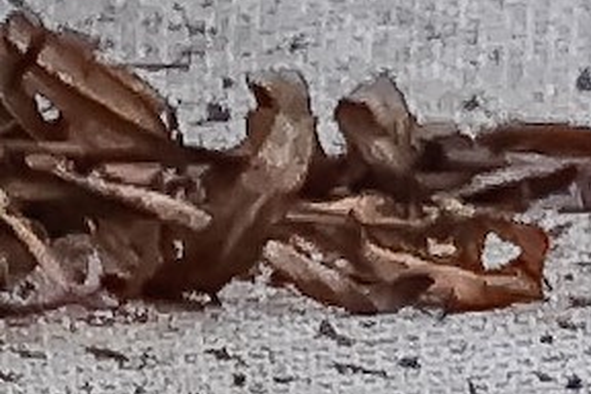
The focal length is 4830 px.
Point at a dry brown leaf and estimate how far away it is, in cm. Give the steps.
Pixel: (419, 265)
Edges: (267, 265), (544, 261)
Size in pixels = sqrt((544 - 267)^2 + (265 - 261)^2) = 277 px
Real size: about 5.7 cm
Distance = focal length * real size / size in pixels = 4830 * 5.7 / 277 = 99.4 cm
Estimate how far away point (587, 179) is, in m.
1.01
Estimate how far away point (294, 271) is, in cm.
98.7
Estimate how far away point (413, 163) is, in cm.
100.1
